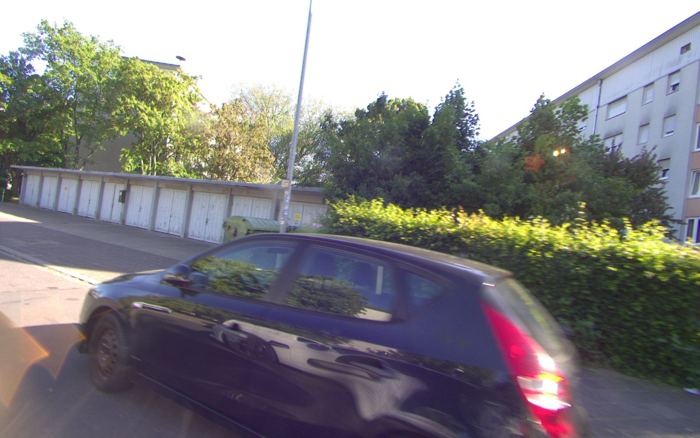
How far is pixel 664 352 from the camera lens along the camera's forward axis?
192 inches

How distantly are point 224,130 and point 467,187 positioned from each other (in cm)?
1868

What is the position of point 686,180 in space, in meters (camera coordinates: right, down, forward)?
(19.38, -2.67, 20.84)

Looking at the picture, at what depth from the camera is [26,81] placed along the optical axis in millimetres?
30416

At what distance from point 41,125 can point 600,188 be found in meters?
39.5

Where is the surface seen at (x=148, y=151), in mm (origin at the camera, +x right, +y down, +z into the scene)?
(-19688, -7168, 34809)

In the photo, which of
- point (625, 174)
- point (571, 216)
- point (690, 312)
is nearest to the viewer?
point (690, 312)

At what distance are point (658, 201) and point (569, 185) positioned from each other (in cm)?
235

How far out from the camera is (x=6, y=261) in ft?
25.0

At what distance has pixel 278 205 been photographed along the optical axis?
15.1 metres

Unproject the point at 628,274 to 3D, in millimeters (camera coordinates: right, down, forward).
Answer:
(3943, 626, 5128)

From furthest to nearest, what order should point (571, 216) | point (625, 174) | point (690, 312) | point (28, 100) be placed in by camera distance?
point (28, 100), point (625, 174), point (571, 216), point (690, 312)

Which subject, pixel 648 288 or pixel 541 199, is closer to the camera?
pixel 648 288

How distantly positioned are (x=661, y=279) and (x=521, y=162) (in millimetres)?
6139

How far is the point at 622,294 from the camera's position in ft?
17.1

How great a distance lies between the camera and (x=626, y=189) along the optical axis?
381 inches

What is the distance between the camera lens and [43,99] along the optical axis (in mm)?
30837

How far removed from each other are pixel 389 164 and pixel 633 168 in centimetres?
744

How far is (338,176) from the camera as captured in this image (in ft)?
42.9

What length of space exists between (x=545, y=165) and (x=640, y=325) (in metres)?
7.84

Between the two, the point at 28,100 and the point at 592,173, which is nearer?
the point at 592,173

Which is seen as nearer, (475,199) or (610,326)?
(610,326)

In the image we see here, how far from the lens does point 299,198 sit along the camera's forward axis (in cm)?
1453
